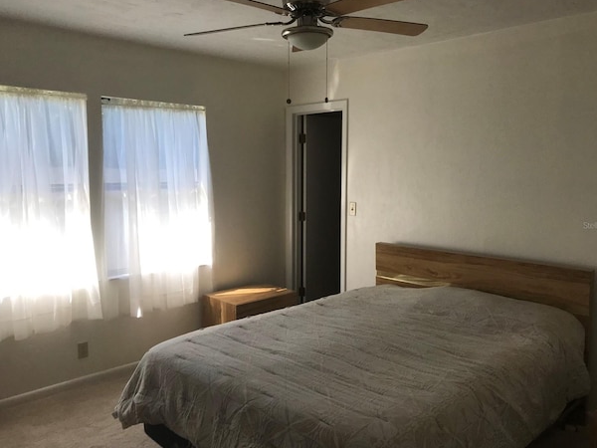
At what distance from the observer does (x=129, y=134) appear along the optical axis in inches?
151

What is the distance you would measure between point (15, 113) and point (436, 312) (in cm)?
290

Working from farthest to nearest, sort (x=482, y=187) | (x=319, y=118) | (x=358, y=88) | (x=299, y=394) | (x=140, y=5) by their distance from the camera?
(x=319, y=118) → (x=358, y=88) → (x=482, y=187) → (x=140, y=5) → (x=299, y=394)

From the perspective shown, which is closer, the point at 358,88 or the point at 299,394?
the point at 299,394

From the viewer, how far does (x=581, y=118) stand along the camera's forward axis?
312 centimetres

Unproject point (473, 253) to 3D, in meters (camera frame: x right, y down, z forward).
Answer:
(1.23, 0.21, 3.65)

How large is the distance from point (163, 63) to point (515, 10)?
8.26 ft

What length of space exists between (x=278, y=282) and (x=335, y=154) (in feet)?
4.64

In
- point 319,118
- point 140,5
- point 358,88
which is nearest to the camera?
point 140,5

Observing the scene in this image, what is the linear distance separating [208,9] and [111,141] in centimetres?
131

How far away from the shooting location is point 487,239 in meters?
3.59

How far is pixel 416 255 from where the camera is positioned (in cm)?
386

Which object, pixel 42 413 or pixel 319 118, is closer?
pixel 42 413

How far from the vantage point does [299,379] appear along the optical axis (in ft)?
7.49

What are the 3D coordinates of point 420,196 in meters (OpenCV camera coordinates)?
(0.92, -0.21, 3.94)

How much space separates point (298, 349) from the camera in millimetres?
2618

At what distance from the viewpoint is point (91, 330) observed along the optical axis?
3.79 metres

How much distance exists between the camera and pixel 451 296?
3372 mm

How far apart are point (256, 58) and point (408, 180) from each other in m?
1.63

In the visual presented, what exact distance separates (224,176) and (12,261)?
5.86 ft

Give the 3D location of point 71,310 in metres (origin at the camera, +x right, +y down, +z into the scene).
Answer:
(-1.57, 0.59, 3.60)

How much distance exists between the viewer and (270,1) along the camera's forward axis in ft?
9.28

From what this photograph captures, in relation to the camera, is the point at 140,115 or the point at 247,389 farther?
the point at 140,115
